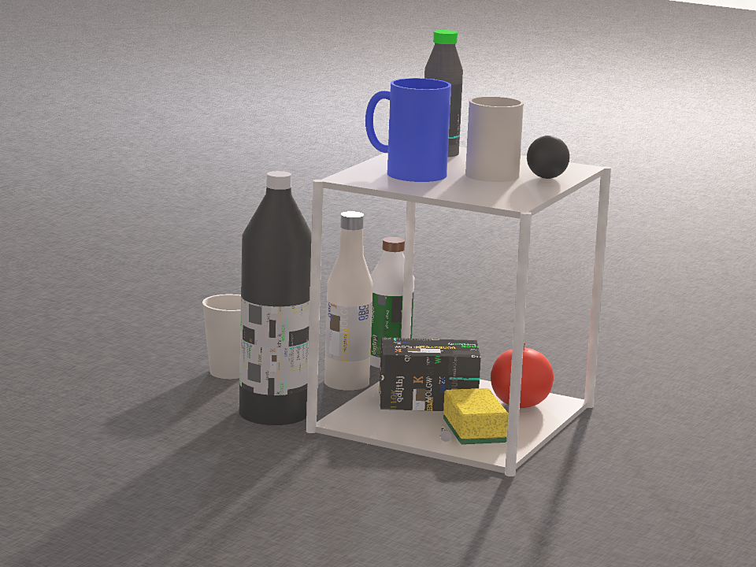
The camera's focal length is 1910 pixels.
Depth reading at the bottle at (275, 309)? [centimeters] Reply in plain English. Maybe 233 centimetres.
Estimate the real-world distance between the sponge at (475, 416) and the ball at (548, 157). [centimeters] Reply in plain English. About 32 centimetres apart.
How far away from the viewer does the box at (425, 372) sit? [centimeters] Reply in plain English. Depth: 241 centimetres.
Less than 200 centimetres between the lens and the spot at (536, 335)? no
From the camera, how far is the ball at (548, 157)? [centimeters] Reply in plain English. Approximately 229 centimetres.
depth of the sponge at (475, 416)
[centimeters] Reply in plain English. Approximately 231 centimetres.
